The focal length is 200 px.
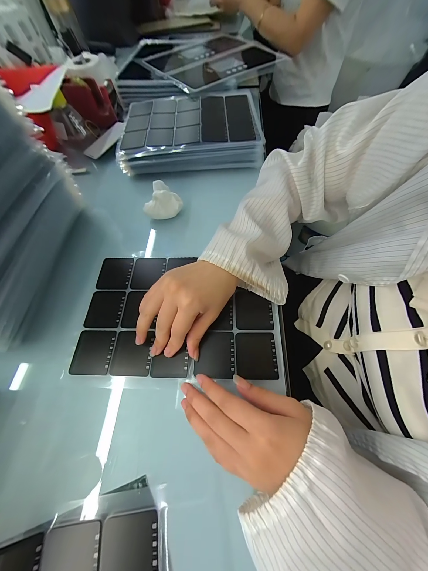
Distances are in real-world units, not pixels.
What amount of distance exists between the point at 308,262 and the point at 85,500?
55.9 cm

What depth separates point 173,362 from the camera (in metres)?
0.25

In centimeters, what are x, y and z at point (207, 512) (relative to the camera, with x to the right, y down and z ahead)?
(-0.6, 21.1, 19.0)

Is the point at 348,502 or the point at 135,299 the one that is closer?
the point at 348,502

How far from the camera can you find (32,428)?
0.32 meters

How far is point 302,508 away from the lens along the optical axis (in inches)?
5.96

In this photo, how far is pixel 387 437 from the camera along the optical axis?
0.22 meters

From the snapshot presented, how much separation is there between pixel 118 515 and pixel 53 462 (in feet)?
0.71

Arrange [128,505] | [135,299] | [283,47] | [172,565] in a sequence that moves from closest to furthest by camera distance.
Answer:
1. [172,565]
2. [128,505]
3. [135,299]
4. [283,47]

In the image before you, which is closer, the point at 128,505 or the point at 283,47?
the point at 128,505

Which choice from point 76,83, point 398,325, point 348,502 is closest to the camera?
point 348,502

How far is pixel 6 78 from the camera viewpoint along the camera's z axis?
1.736 feet

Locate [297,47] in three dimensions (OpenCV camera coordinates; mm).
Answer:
(292, -828, 712)

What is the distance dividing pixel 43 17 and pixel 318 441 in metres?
1.32

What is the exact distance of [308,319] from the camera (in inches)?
14.62

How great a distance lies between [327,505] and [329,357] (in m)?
0.20

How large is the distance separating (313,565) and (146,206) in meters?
0.43

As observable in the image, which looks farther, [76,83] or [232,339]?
[76,83]

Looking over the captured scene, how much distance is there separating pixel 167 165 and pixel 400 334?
0.45 metres

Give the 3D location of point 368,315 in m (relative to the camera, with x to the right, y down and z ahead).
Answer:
(0.196, 0.038, 0.259)

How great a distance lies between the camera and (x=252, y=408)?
19.1 centimetres

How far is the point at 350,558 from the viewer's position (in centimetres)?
13.7

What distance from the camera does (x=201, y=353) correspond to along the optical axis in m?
0.26
